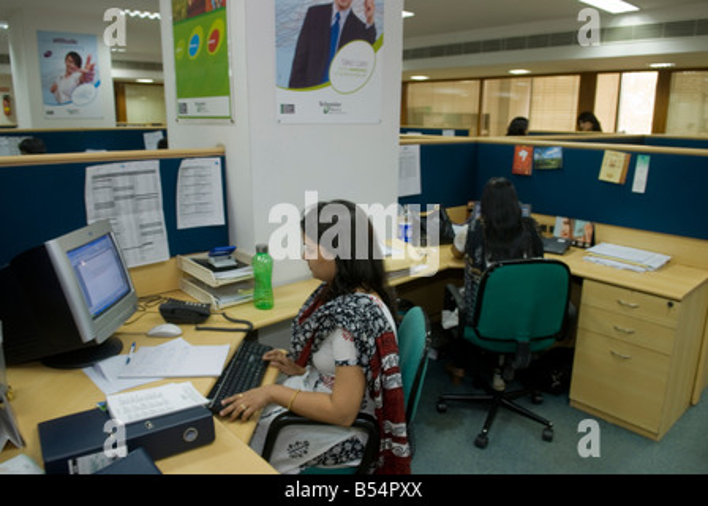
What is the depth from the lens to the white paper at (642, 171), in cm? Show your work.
Edges: (644, 154), (638, 193)
Actual span parallel to the image plane ≈ 20.2 cm
Span in the image = √((644 − 638)² + (193 − 154)²) = 39 px
Focal length ≈ 540 px
Distance from the camera = focal length × actual span ÷ span in the image = 540 × 20.2 ÷ 39 = 279.7 cm
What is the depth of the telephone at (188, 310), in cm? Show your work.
Edges: (158, 307), (210, 315)
Actual span parallel to the image plane ≈ 18.8 cm
Span in the image = √((210 − 158)² + (315 − 307)²) = 53 px
Distance from the camera = focal length × actual span ÷ span in the image = 540 × 18.8 ÷ 53 = 191.5 cm
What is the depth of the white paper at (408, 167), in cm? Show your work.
Edges: (410, 145), (409, 196)
Actual span parallel to the image plane ≈ 30.1 cm
Span in the image = √((410 − 409)² + (196 − 145)²) = 51 px
Distance from the camera = focal length × actual span ÷ span in the image = 540 × 30.1 ÷ 51 = 318.7 cm
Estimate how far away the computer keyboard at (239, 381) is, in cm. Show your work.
Edges: (262, 343), (216, 415)
Actual span parallel to the image plane ≈ 25.1 cm
Span in the image = √((262 − 216)² + (415 − 343)²) = 85 px
Distance from the camera = focal length × actual span ÷ span in the image = 540 × 25.1 ÷ 85 = 159.5 cm
